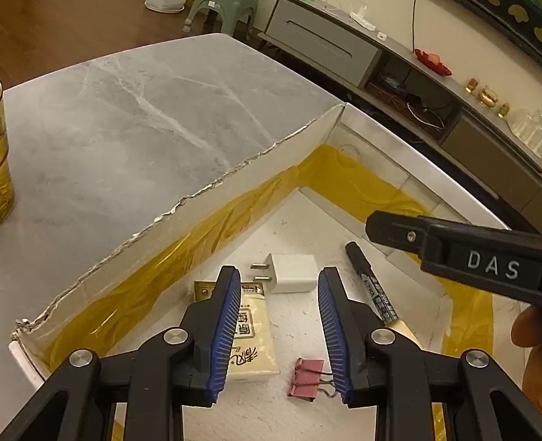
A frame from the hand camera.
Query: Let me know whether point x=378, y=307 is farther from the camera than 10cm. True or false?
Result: True.
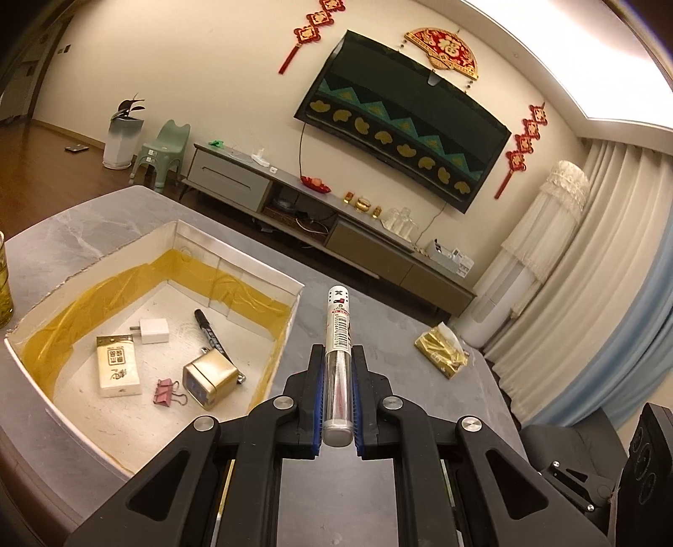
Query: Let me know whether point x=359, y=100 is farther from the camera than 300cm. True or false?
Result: False.
